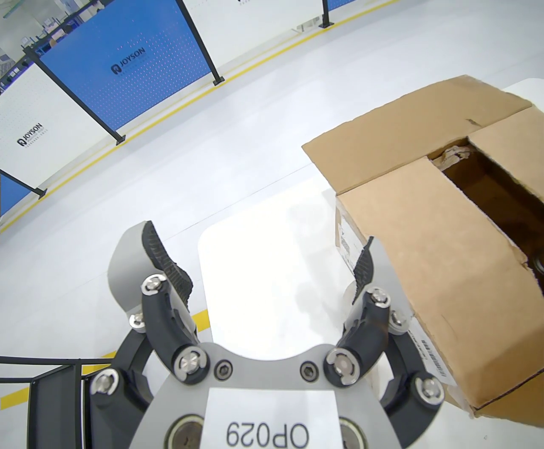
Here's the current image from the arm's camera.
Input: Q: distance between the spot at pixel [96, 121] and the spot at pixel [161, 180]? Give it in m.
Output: 1.31m
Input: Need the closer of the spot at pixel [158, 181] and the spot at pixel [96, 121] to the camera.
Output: the spot at pixel [158, 181]
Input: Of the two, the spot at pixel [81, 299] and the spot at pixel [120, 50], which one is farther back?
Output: the spot at pixel [120, 50]
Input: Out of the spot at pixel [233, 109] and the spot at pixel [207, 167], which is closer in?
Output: the spot at pixel [207, 167]
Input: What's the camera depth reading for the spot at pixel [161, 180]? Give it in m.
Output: 1.74m
